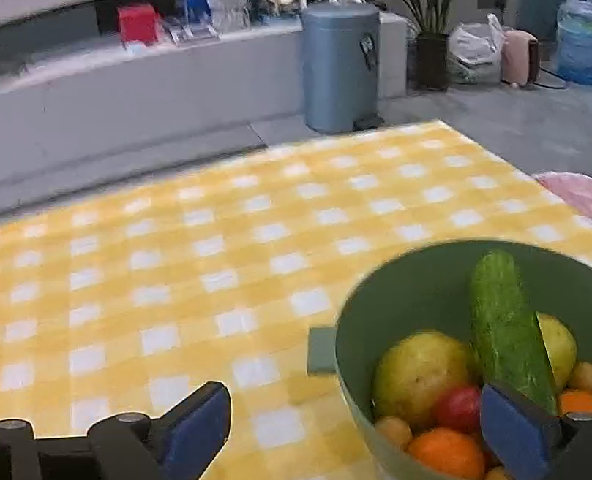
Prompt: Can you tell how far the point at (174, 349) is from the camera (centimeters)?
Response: 39.7

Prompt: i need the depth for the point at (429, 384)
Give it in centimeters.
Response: 28.9

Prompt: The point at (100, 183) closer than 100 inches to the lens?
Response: yes

